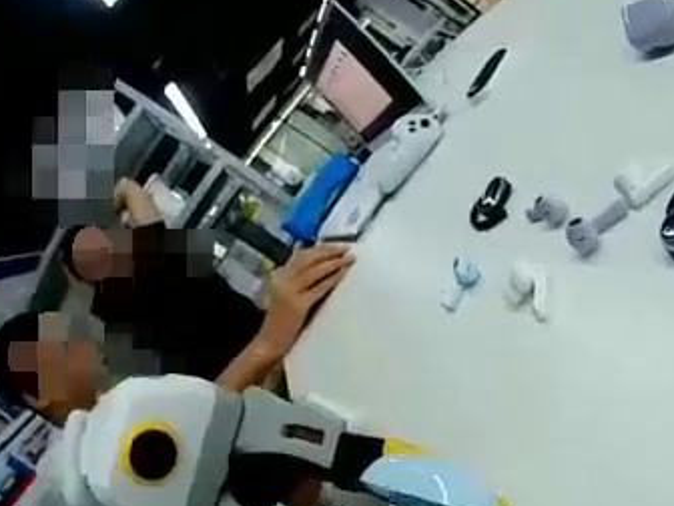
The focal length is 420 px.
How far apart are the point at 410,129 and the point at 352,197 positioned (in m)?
0.25

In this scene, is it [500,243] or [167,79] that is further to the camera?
[167,79]

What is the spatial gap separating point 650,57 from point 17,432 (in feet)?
6.72

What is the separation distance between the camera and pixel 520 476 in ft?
0.42

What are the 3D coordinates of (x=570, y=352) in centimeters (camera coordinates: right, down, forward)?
(9.5, 3.7, 14.9)

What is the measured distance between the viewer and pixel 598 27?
324 millimetres

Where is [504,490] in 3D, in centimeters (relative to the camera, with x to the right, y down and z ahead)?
(6.3, 8.6, 13.0)

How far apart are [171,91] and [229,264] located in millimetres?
2634

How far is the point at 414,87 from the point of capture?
24.22 inches

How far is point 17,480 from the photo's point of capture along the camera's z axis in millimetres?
1059

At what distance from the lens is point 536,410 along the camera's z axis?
14.5 cm

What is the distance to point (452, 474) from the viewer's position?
0.11 metres

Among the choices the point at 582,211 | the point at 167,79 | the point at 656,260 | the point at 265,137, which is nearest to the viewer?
the point at 656,260

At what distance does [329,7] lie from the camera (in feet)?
1.99

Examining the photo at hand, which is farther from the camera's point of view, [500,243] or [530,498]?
[500,243]

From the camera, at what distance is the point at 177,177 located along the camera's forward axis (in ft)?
10.71

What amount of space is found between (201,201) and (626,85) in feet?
6.85

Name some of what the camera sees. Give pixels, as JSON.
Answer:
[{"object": "grey case", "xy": [652, 21]}]
